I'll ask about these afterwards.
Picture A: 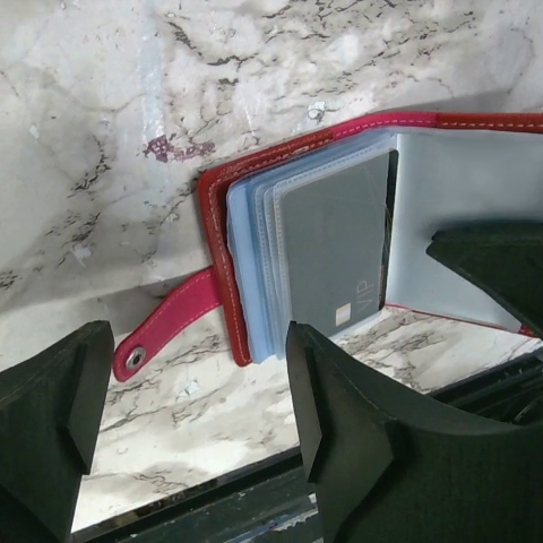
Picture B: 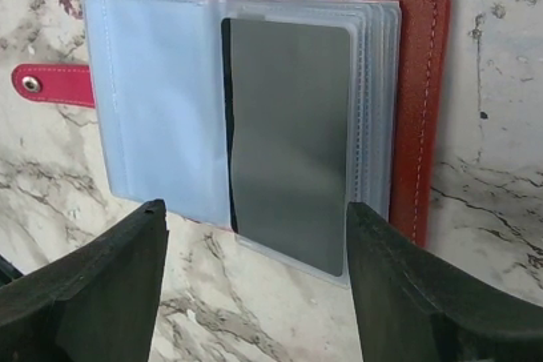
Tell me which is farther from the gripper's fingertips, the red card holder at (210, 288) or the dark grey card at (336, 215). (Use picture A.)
The dark grey card
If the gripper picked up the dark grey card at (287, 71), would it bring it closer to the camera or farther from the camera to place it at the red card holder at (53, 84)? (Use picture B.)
Farther
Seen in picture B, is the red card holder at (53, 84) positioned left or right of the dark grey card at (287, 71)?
Left
